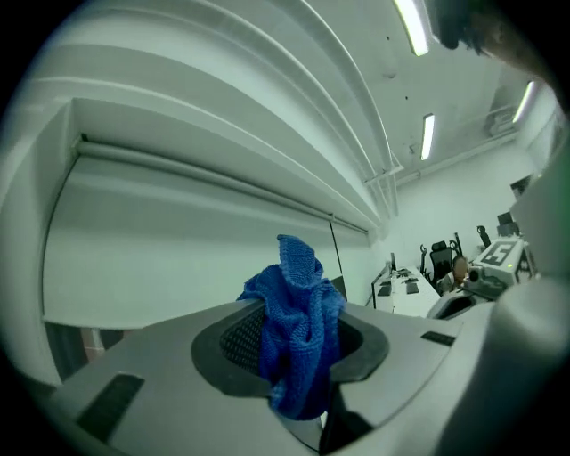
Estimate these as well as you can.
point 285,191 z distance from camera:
83 cm.
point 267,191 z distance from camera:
76 cm.
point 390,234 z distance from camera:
253 cm.
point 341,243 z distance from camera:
140 cm.
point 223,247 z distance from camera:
52 cm.
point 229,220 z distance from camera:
57 cm.
